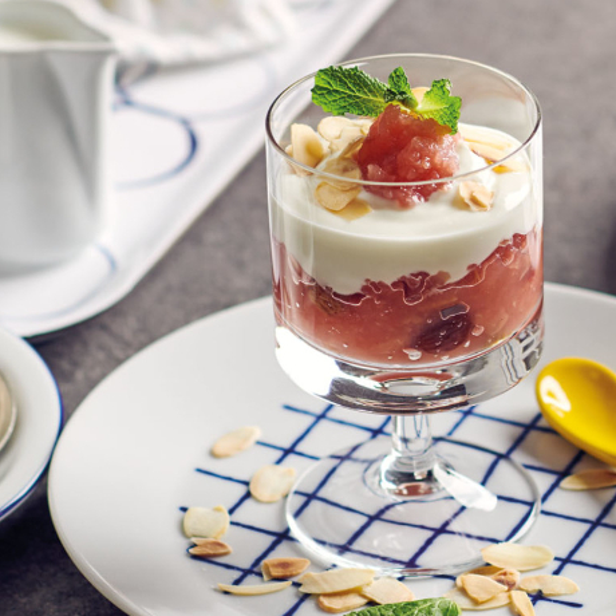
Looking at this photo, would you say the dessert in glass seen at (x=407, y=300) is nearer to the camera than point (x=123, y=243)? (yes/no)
Yes.

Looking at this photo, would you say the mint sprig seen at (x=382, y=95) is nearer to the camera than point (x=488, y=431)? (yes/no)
Yes.

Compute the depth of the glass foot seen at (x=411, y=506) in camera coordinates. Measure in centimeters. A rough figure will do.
53 cm.

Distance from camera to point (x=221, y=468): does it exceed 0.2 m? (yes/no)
Yes.

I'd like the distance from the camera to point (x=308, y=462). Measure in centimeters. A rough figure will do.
55 cm.

